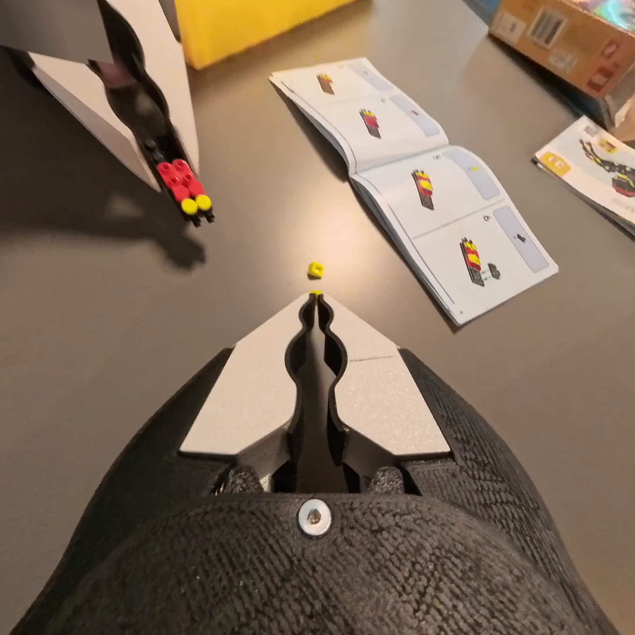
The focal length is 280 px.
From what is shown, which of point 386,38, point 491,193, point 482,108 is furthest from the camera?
point 386,38

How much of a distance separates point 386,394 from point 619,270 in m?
0.26

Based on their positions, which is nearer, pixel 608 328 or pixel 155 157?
pixel 155 157

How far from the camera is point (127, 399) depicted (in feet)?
0.46

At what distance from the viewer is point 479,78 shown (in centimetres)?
29.8

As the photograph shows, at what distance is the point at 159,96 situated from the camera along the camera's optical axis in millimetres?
150

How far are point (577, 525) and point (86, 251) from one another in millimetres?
307

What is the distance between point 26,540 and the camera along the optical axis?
0.11 meters

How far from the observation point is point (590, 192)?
0.24m

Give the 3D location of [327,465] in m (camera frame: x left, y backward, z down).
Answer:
(-0.005, -0.140, 0.074)

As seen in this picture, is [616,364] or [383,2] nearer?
[616,364]

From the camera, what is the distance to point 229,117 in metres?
0.23

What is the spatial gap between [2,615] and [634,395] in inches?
13.13

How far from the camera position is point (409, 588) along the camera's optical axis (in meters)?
0.04

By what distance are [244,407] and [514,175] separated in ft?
0.96

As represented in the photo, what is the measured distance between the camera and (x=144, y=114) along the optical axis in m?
0.21

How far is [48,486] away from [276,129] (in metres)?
0.26

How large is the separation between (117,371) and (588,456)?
26.1 centimetres

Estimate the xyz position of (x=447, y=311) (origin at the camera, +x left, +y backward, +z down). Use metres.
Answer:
(-0.082, -0.179, -0.004)

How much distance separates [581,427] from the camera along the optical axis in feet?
0.54

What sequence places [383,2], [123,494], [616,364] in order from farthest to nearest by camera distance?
[383,2], [616,364], [123,494]

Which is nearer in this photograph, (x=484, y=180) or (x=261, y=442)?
(x=261, y=442)

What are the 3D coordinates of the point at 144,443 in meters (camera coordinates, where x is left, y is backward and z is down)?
(0.041, -0.066, 0.030)
